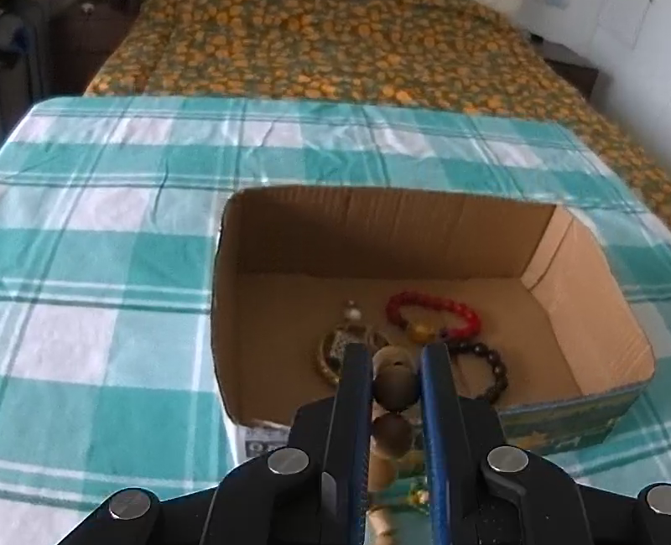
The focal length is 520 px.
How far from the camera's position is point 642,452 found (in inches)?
13.72

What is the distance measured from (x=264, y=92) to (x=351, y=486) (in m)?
1.50

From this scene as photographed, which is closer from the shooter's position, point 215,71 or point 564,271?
point 564,271

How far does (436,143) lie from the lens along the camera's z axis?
69.3cm

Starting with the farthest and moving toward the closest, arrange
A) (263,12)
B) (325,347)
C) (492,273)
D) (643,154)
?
(263,12) → (643,154) → (492,273) → (325,347)

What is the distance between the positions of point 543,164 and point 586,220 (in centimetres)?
13.8

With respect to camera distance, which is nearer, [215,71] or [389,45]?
[215,71]

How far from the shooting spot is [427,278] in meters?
0.47

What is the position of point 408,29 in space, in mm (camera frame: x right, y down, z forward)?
(289, -998, 1955)

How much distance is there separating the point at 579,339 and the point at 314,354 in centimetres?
22.2

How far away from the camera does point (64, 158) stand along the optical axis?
0.55 metres

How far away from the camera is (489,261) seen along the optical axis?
0.47 m

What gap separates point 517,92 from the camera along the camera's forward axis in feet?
5.70

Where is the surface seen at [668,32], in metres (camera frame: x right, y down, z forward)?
(1.635, -1.177, 1.980)

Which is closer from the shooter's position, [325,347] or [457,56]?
[325,347]

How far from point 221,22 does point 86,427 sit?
1.80m

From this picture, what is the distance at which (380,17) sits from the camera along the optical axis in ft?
6.39

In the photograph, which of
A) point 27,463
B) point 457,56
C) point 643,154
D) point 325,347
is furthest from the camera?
point 457,56

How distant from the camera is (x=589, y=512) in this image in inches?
2.59

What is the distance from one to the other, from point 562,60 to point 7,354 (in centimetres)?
266.0

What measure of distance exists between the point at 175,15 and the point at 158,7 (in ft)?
0.39

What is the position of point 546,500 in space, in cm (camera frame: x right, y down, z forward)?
(2.9, 3.3, 6.5)

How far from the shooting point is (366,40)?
1866 millimetres
